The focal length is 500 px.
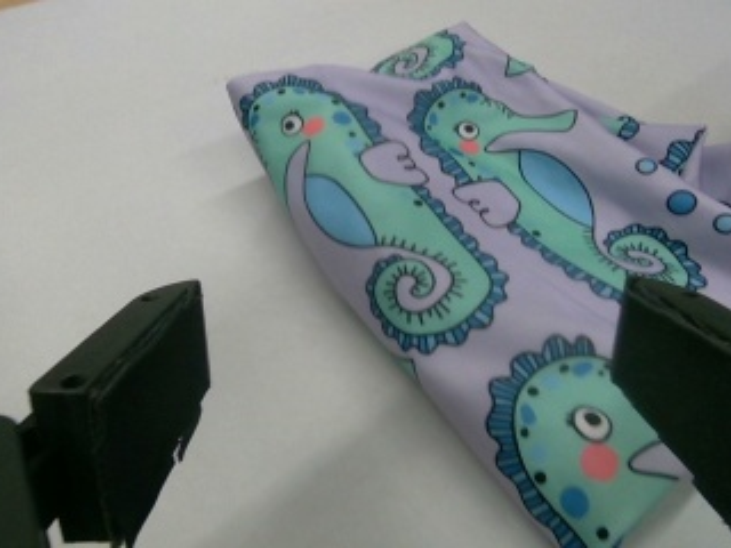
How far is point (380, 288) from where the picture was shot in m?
0.15

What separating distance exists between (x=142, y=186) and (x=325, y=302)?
0.349 ft

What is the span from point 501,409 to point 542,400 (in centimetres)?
1.1

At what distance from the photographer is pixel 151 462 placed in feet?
0.24

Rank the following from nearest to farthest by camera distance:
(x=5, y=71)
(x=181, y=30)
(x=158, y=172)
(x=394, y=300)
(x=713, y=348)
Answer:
(x=713, y=348)
(x=394, y=300)
(x=158, y=172)
(x=5, y=71)
(x=181, y=30)

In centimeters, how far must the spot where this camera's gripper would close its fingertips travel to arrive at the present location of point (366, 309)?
4.3

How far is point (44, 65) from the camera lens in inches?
11.33

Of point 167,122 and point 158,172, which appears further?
point 167,122

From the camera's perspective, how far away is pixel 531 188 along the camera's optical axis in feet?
0.58

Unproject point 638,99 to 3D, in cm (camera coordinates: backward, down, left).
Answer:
(-26.8, -9.4, -14.7)

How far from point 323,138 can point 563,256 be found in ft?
0.29

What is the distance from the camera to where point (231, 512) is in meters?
0.14

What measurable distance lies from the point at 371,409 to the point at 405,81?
0.13 m

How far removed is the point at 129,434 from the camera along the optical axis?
6.7cm

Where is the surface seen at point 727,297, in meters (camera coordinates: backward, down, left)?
(-0.165, 0.008, -0.121)

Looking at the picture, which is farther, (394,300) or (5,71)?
(5,71)

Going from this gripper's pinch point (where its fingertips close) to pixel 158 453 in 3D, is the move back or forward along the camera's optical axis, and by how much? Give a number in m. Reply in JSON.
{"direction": "back", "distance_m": 0.040}

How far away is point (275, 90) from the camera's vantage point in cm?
18.3

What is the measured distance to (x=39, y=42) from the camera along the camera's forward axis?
1.001 feet

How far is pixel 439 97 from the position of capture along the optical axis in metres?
0.20

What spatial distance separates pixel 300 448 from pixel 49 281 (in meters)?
0.12

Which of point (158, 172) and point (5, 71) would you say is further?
point (5, 71)

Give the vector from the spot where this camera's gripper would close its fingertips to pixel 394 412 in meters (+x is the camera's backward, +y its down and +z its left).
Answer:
(-0.040, 0.035, -0.001)

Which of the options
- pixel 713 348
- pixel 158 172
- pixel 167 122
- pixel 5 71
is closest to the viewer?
pixel 713 348

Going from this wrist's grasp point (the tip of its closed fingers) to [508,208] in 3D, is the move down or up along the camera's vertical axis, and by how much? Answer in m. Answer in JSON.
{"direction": "up", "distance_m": 0.030}

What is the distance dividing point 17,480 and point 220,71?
0.27 metres

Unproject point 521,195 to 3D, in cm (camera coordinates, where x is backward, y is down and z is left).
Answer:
(-17.5, -2.8, -5.5)
